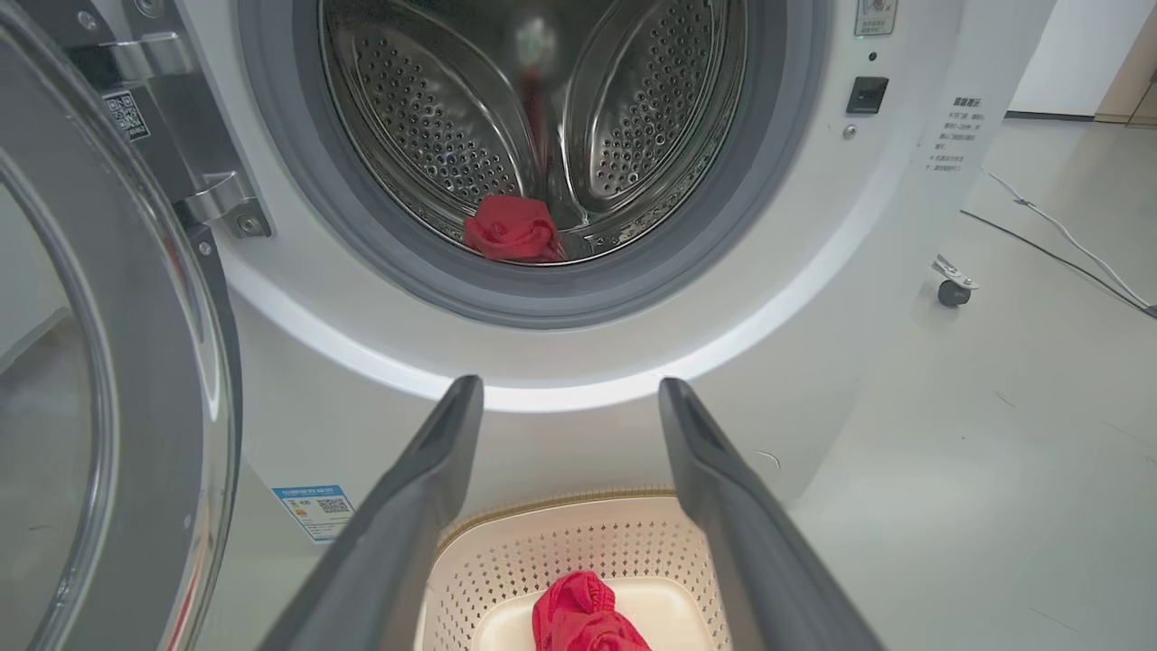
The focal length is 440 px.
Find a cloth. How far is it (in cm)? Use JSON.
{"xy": [512, 233], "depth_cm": 36.7}
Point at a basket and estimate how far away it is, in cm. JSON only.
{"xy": [620, 536], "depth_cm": 43.1}
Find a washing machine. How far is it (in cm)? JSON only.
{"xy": [263, 146], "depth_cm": 24.7}
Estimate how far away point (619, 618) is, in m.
0.367
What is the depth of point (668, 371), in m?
0.371
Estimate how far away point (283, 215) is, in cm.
27.2
